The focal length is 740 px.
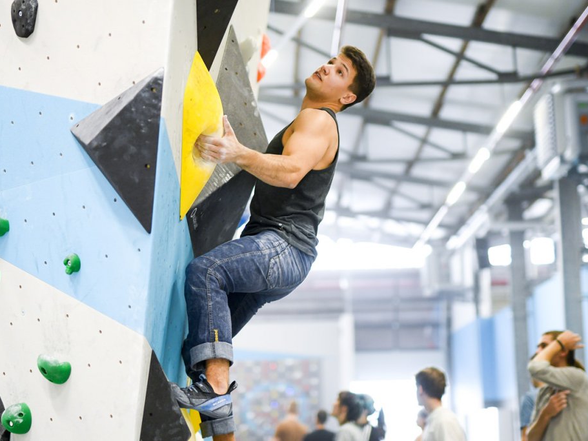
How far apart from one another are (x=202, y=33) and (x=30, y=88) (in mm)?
563

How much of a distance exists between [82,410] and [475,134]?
11.1 meters

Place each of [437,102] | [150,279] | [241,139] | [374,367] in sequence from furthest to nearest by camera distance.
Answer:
[374,367] > [437,102] > [241,139] > [150,279]

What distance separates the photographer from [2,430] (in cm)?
214

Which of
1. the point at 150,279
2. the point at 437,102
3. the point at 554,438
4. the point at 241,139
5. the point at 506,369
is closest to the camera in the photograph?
the point at 150,279

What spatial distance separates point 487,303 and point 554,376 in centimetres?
1241

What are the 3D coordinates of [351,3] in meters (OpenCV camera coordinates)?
(0.68, -2.59, 8.83)

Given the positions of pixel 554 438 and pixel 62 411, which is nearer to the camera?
pixel 62 411

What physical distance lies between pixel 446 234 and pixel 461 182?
558cm

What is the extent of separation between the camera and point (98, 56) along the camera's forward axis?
6.80ft

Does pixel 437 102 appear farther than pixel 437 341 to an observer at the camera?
No

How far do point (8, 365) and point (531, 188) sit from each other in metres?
13.2

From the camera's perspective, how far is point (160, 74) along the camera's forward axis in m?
2.00

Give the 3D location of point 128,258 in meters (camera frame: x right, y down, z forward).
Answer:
(-0.44, 0.10, 1.99)

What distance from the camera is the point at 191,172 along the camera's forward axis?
225 cm

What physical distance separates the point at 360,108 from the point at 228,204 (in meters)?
8.51

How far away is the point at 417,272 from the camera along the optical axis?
2119 cm

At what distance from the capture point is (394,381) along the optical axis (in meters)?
20.7

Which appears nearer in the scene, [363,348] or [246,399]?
[246,399]

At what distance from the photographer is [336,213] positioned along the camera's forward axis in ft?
57.0

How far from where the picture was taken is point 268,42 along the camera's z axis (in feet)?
10.9

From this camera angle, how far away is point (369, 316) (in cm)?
2163

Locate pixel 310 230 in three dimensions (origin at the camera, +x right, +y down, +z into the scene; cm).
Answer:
(6, 4, 262)
